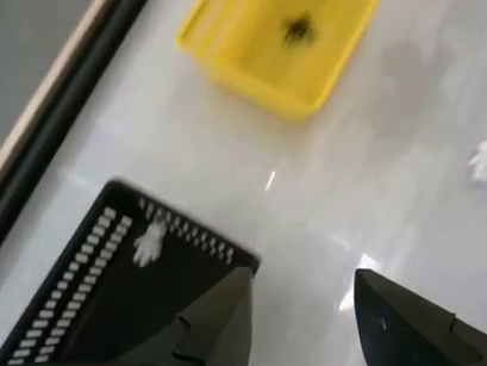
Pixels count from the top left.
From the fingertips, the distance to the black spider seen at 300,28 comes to twenty-nine centimetres.
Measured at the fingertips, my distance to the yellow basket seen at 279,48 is twenty-seven centimetres.
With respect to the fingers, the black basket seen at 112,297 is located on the left.
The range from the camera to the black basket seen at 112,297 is twenty-nine centimetres.
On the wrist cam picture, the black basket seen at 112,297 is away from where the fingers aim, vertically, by ten centimetres down.
